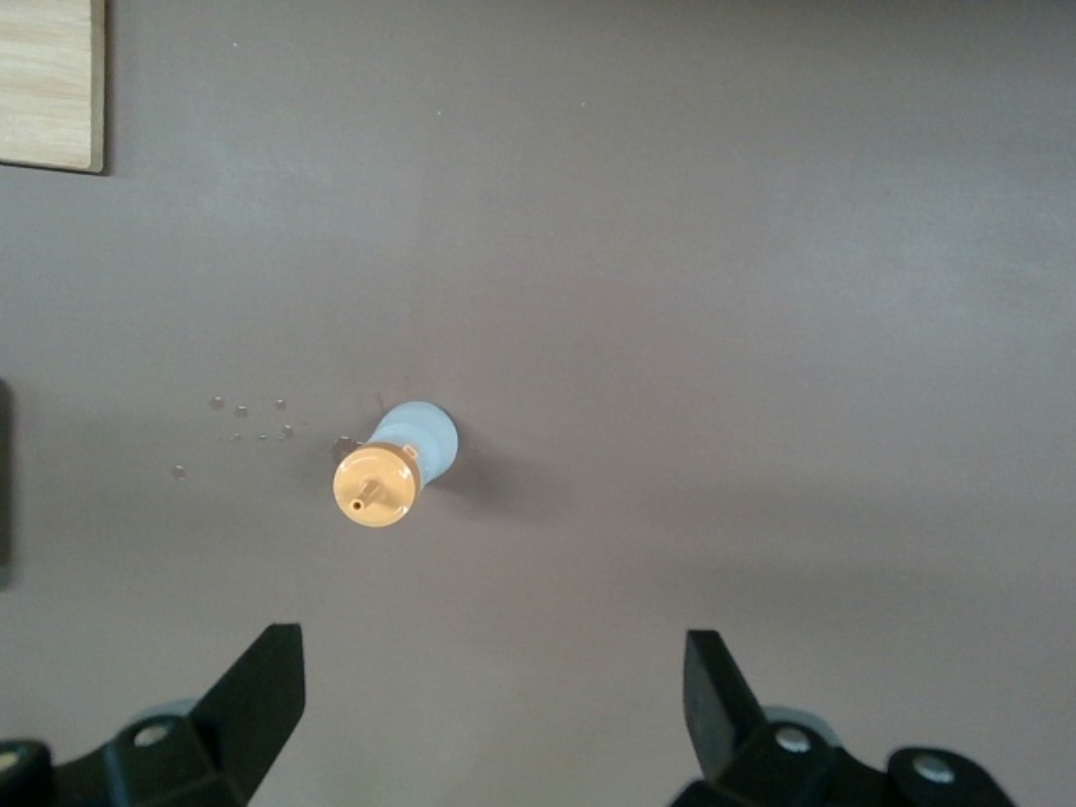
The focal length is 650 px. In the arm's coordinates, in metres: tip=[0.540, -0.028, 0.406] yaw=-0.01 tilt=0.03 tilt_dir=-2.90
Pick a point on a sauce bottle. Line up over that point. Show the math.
Sauce bottle: pixel (392, 464)
Where the gripper would land: (538, 417)
Gap right in the picture ≈ -0.088 m
Gap up in the picture ≈ -0.007 m
Picture right, in the arm's axes = (cos(yaw), sin(yaw)) = (cos(-0.01), sin(-0.01)) = (1.000, -0.010)
Picture up, in the arm's axes = (-sin(yaw), cos(yaw)) = (0.010, 1.000)
Move = gap right × picture right + gap up × picture up = -0.088 × (1.000, -0.010) + (-0.007) × (0.010, 1.000) = (-0.088, -0.006) m
Target = tip + move = (0.540, -0.028) + (-0.088, -0.006) = (0.452, -0.034) m
Length of the move = √((-0.088)² + (-0.006)²) = 0.088 m
Already lined up (within 0.02 m)? 0.088 ≥ 0.02, so no
